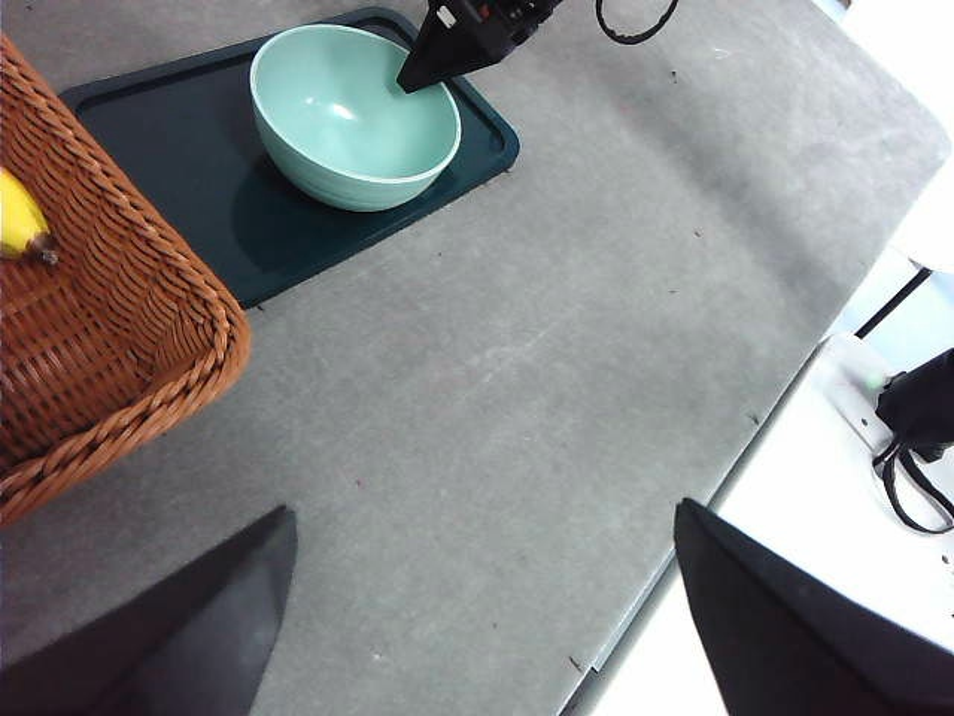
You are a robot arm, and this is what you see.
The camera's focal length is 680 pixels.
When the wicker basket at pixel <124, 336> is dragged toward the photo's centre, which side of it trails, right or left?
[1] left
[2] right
[1] left
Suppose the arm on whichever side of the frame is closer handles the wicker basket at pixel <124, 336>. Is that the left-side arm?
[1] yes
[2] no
[1] yes
